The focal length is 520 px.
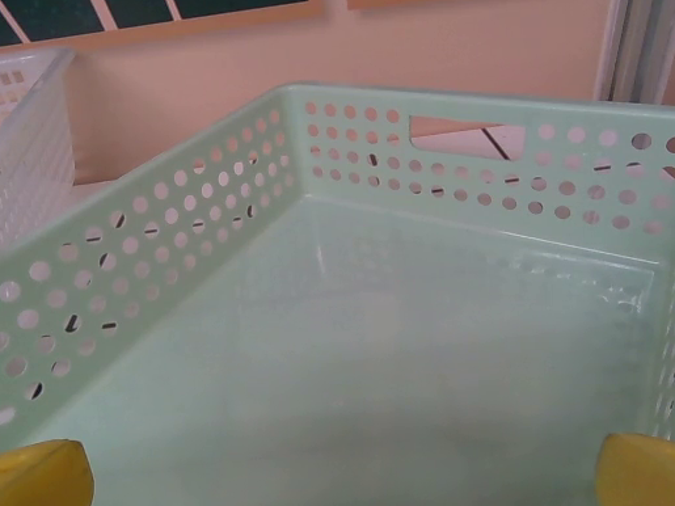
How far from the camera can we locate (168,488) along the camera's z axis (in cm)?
20.3

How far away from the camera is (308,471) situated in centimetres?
20.2

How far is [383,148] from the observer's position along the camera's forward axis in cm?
33.7

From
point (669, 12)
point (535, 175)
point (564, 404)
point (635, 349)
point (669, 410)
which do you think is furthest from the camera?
point (669, 12)

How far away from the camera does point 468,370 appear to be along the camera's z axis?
0.768 ft

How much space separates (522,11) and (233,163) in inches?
11.43

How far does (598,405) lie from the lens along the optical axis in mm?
209

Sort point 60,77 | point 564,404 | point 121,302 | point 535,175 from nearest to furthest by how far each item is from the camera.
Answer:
point 564,404 → point 121,302 → point 535,175 → point 60,77

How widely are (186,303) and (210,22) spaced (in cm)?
25.4

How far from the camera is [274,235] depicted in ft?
1.140

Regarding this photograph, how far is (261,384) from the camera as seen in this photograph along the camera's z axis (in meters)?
0.242

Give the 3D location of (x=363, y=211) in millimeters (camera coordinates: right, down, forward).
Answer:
(18, -28, 359)

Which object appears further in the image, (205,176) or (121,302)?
(205,176)

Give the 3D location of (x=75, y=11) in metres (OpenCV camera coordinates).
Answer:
(-0.210, -0.193, 0.416)

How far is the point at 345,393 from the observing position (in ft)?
0.762

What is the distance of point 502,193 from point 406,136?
6.8 cm

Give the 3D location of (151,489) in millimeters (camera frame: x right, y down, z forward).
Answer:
(-75, 95, 203)

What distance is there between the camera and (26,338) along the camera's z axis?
0.731ft

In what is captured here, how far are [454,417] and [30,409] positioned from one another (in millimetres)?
189

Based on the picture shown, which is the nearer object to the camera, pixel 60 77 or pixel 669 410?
pixel 669 410

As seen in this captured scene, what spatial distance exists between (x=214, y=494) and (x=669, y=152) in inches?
10.07

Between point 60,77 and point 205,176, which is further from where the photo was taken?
point 60,77

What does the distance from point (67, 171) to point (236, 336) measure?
25.8cm
